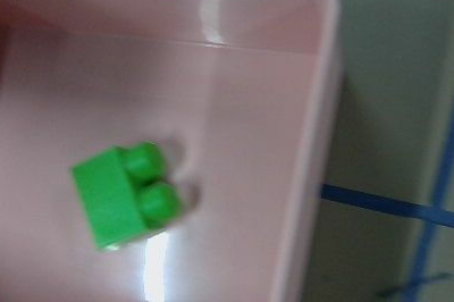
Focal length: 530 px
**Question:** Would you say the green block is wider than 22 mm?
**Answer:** yes

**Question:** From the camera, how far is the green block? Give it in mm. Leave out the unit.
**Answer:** 350

